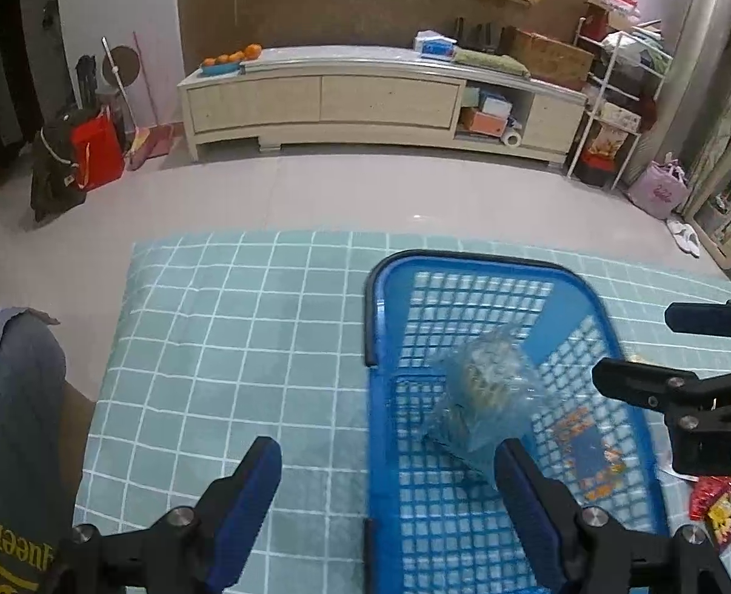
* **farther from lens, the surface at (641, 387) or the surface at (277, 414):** surface at (277, 414)
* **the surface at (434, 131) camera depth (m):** 1.443
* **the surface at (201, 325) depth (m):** 0.361
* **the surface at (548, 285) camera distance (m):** 0.265
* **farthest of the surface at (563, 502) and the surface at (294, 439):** surface at (294, 439)
